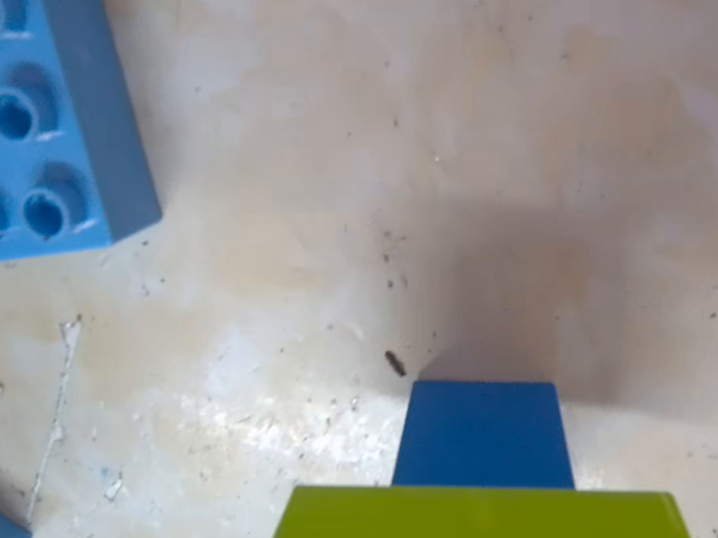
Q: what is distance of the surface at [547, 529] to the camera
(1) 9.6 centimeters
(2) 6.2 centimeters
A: (1) 9.6 centimeters
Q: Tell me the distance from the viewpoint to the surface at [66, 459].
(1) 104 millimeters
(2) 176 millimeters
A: (2) 176 millimeters
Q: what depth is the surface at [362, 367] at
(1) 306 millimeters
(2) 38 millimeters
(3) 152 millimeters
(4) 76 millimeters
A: (3) 152 millimeters
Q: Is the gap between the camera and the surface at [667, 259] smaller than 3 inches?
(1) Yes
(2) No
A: (2) No
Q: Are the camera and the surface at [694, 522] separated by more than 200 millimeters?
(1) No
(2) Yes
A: (1) No
